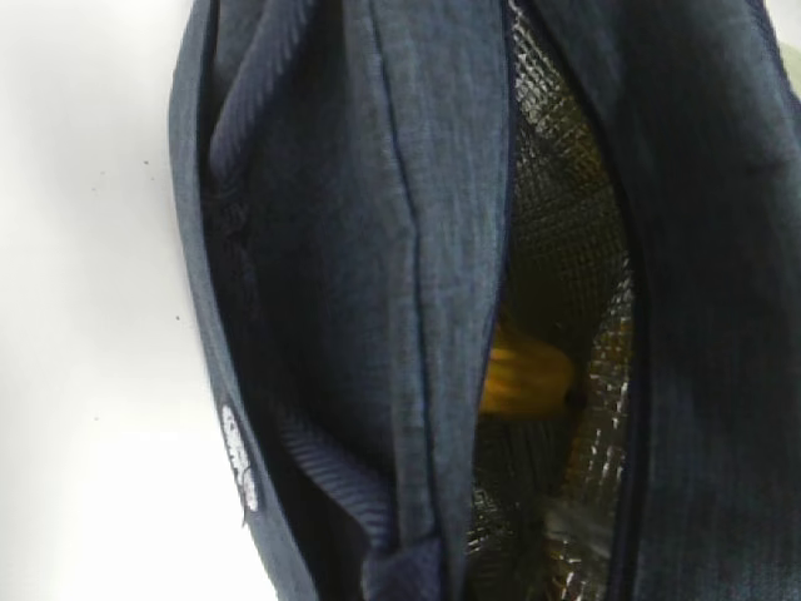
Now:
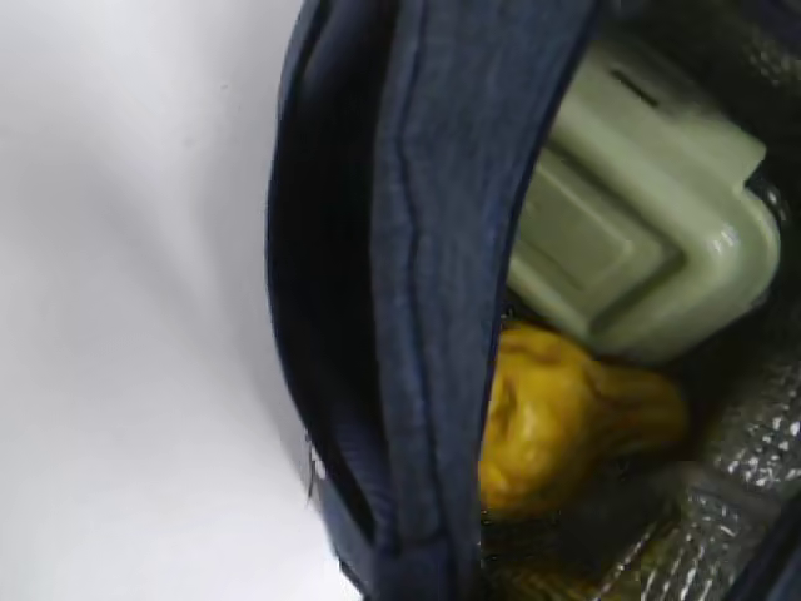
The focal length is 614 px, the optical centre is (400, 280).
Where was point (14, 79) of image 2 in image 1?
out of view
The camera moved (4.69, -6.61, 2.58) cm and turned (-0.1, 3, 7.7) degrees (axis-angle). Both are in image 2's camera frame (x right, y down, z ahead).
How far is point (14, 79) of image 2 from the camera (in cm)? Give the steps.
Same point in image 1: out of view, so can't triangulate
Depth by eye: about 28.1 cm
